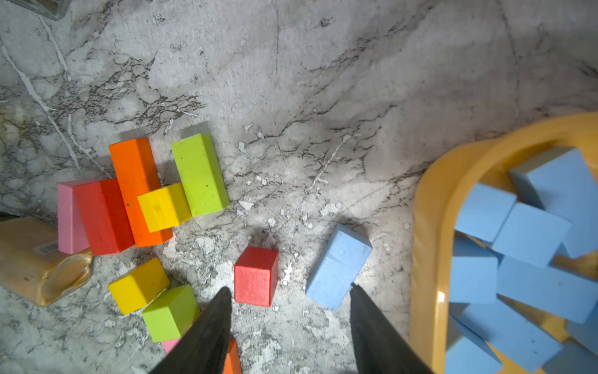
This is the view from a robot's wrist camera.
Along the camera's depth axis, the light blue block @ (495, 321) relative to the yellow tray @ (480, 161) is farther.
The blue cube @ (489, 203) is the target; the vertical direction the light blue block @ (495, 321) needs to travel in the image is up.
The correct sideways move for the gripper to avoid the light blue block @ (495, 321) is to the left.
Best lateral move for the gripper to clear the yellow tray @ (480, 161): left.
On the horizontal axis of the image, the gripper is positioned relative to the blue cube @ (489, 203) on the left.
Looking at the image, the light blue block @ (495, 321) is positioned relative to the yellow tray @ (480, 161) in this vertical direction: down.
